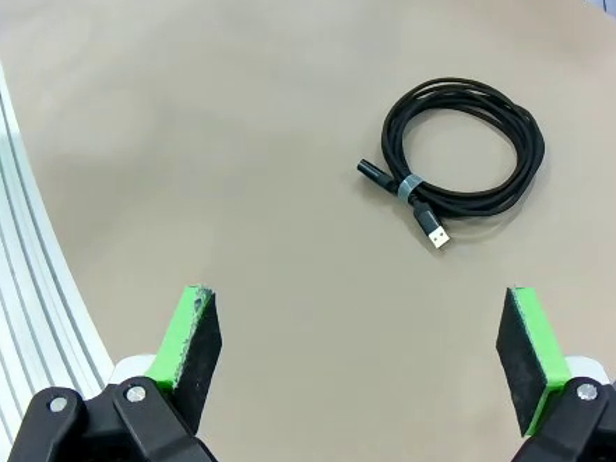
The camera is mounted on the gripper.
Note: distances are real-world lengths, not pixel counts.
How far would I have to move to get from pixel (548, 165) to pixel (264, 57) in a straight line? About 0.296 m
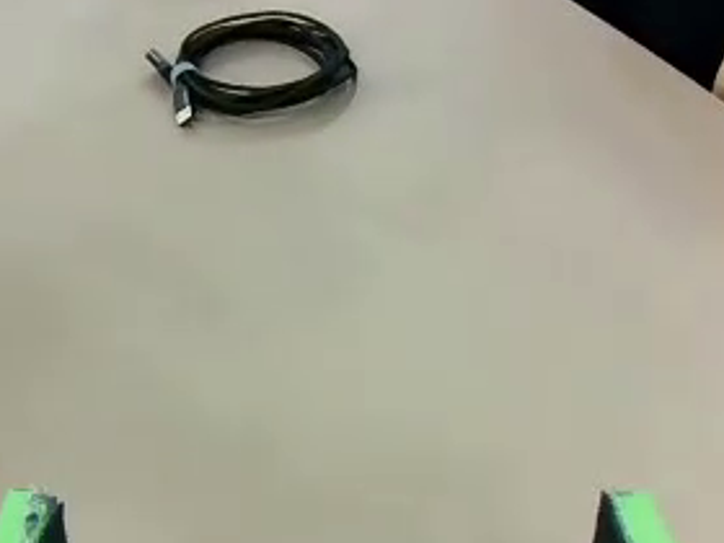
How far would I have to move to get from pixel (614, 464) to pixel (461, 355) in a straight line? About 0.099 m
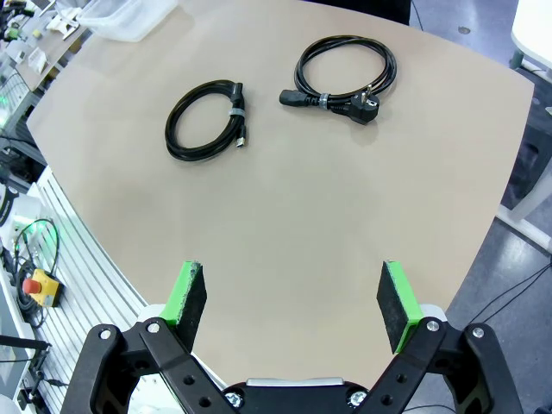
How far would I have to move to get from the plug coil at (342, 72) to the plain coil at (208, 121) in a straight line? About 0.225 m
